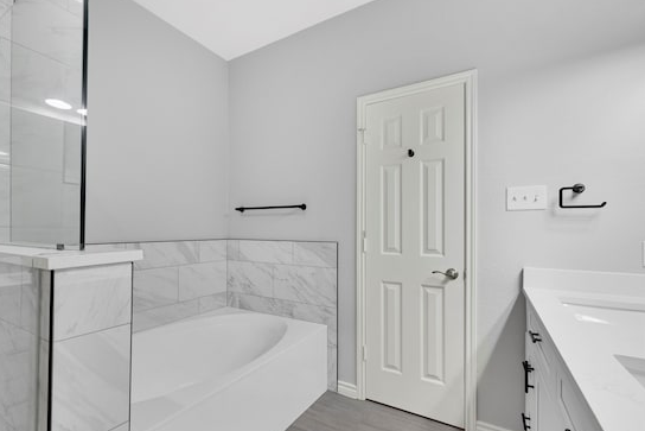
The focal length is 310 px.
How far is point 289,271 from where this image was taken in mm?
2427

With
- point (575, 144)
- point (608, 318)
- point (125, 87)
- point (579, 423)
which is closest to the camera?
point (579, 423)

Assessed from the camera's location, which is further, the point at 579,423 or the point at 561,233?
the point at 561,233

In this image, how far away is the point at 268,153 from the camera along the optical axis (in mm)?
2621

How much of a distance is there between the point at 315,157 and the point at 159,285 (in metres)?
1.46

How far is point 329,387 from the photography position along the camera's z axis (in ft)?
7.31

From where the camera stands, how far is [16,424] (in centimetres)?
85

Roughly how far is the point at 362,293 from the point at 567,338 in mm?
1345

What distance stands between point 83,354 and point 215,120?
2.30 m

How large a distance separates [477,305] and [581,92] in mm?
1182

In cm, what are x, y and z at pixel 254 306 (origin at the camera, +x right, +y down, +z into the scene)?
(-58, 77, 259)

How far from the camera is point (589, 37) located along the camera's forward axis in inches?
63.8

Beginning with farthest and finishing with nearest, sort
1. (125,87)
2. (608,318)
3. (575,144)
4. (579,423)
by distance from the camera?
(125,87), (575,144), (608,318), (579,423)

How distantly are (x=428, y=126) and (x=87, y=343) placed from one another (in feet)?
6.40

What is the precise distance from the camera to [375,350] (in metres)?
2.10

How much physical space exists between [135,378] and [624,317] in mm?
2437

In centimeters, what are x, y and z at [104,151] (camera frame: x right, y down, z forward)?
(-137, -40, 192)

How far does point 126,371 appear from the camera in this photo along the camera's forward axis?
890 millimetres

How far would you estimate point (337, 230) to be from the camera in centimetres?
229

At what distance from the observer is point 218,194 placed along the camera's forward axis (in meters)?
2.73

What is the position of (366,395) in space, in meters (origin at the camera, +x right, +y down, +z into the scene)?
(0.30, 1.23, 2.11)

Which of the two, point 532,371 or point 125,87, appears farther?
point 125,87

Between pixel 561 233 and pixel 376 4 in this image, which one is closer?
pixel 561 233
